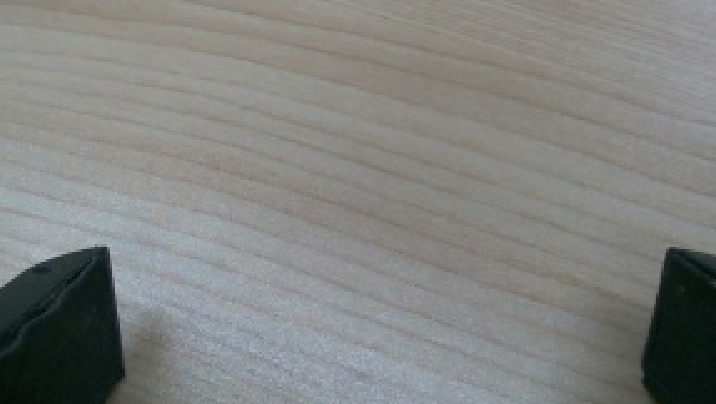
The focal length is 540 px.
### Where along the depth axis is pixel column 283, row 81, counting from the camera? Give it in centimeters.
12

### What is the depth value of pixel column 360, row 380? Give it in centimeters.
9

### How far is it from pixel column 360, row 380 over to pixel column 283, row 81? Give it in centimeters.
7

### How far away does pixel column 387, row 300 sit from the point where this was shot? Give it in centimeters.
10

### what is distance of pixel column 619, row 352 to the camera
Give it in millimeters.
96

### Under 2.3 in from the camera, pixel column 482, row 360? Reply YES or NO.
NO

